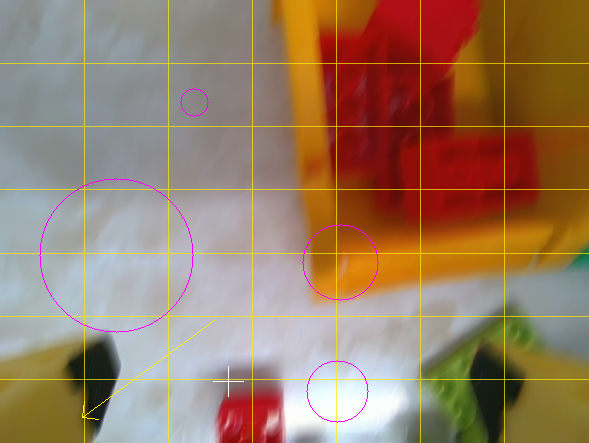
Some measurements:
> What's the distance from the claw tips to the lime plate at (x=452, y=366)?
around 134 mm
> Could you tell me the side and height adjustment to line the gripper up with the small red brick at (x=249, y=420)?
20 mm left / 90 mm down
